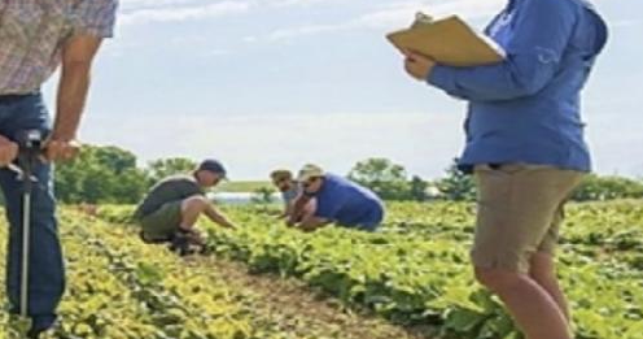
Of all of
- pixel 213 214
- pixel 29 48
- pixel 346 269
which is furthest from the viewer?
pixel 213 214

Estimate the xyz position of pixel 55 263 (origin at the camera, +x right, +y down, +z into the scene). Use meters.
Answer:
(-1.10, 0.39, 5.77)

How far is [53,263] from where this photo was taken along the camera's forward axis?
576cm

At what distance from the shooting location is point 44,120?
5.83m

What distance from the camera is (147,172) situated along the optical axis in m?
60.8

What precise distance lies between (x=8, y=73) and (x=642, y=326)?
2.62 m

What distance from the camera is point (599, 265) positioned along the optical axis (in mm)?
12468

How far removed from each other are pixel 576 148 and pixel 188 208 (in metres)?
10.1

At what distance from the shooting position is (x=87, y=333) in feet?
17.8

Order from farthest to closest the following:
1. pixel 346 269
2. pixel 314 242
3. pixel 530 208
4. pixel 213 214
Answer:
pixel 213 214 → pixel 314 242 → pixel 346 269 → pixel 530 208

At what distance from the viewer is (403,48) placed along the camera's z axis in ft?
14.7

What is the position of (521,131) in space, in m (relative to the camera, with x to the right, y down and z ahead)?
(0.62, -0.12, 4.37)

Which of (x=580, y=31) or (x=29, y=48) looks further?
(x=29, y=48)

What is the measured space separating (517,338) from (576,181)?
3.95ft

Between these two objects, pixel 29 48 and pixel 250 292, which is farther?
pixel 250 292

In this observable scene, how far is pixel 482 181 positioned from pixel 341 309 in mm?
3864

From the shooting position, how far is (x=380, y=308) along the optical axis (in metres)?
7.68

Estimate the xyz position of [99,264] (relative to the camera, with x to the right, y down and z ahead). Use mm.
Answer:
(-1577, 672, 9924)

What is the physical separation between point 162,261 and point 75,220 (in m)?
12.8

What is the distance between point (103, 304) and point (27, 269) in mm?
686

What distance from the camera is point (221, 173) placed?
1468 cm

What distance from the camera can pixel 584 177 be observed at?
14.9 feet
